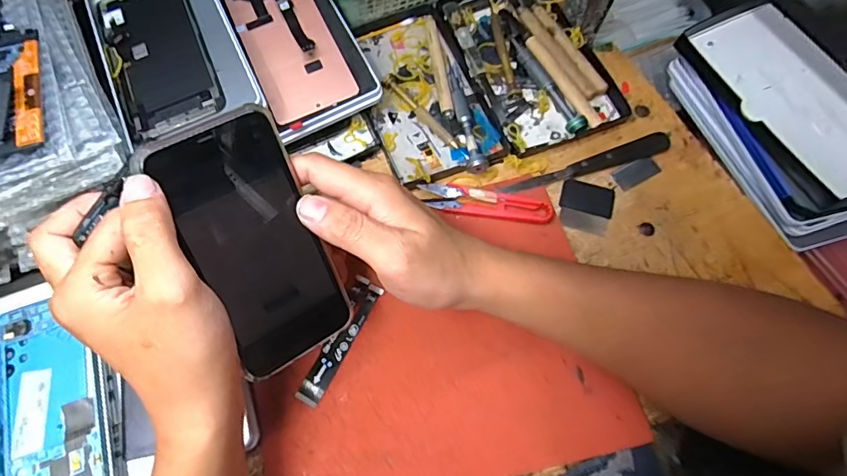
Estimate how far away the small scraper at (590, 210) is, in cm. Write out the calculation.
Edges: (558, 200), (612, 214)
Physical span parallel to the image plane ≈ 4.5 cm
Span in pixels = √((612 − 558)² + (214 − 200)²) = 56 px
Focal length ≈ 480 px
Distance = focal length × physical span ÷ span in pixels = 480 × 4.5 ÷ 56 = 38.6 cm
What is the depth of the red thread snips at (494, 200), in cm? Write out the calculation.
Edges: (419, 189), (553, 209)
Physical span parallel to the image plane ≈ 10.7 cm
Span in pixels = √((553 − 419)² + (209 − 189)²) = 135 px
Distance = focal length × physical span ÷ span in pixels = 480 × 10.7 ÷ 135 = 38.0 cm
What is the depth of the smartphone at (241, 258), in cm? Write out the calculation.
Edges: (190, 124), (320, 346)
Physical span parallel to the image plane ≈ 14.8 cm
Span in pixels = √((320 − 190)² + (346 − 124)²) = 257 px
Distance = focal length × physical span ÷ span in pixels = 480 × 14.8 ÷ 257 = 27.6 cm
